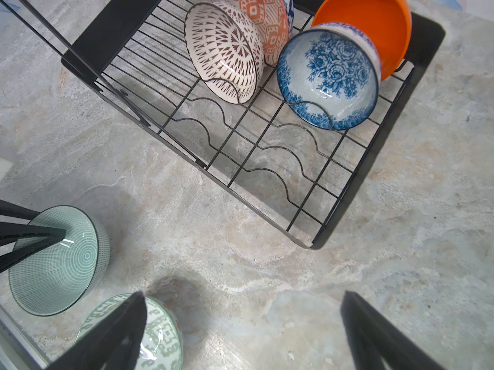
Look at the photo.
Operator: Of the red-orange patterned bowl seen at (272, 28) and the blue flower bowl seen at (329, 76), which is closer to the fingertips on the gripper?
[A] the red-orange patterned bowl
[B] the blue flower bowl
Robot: B
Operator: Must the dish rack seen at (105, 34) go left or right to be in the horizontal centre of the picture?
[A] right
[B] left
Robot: A
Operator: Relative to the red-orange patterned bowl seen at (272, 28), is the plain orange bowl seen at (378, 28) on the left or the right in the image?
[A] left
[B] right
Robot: B
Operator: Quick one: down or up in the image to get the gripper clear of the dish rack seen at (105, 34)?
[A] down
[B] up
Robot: A
